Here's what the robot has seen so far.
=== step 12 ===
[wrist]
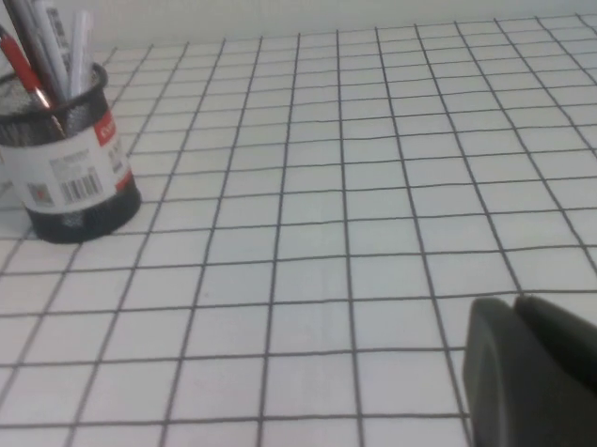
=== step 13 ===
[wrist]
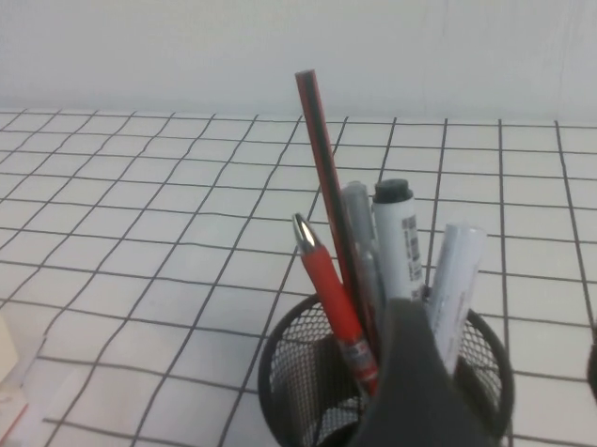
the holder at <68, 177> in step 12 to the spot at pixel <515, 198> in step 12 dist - 0.309 m.
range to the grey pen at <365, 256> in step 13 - 0.229 m.
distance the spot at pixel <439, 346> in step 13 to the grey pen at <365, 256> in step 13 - 0.044 m.
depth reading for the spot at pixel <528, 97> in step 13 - 0.533 m.
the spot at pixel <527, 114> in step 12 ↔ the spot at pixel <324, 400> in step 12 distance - 0.343 m.
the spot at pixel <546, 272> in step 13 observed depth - 0.384 m.
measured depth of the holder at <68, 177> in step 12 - 0.386 m.
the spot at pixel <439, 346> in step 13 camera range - 0.218 m.
